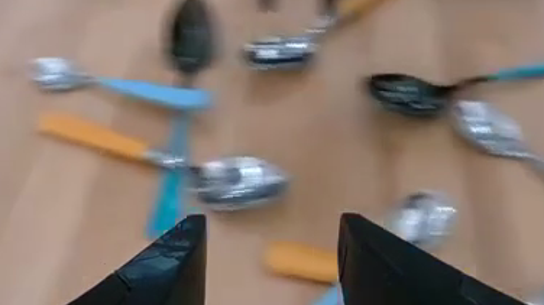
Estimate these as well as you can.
Query: Which direction, left or right as seen in the image, should the blue-handled spoon near 413,97 be nudged to get it closer to the orange handle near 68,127? Answer in JSON.
Result: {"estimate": "left"}
Query: If paper is unrolled rightward across the image from beyond both, which of the blue-handled spoon near 413,97 or the orange handle vanishes under it first? Answer in JSON.
Result: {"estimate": "the orange handle"}
Query: Does a rightward nudge carry the silver spoon near 486,126 away from the centre or toward the centre of the image? Answer in JSON.
Result: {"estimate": "away from the centre"}
Query: Moving the silver spoon near 486,126 away from the photo's centre by pushing: which side is the pusher on, right or left? Answer in JSON.
Result: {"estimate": "left"}
